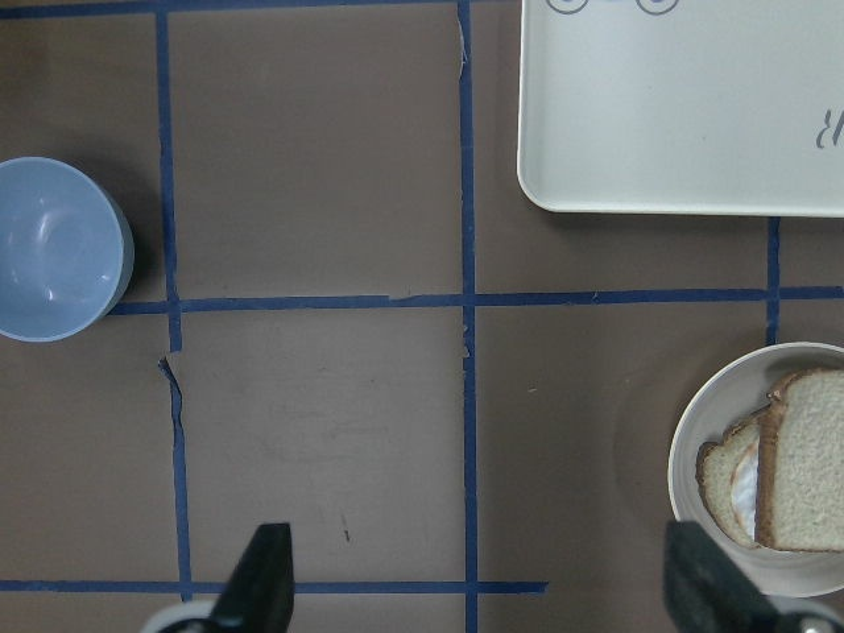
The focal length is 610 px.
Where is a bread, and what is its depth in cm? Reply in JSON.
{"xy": [801, 434], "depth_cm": 45.0}
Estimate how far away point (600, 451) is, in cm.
49.6
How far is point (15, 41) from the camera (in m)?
0.488
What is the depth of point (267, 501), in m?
0.508
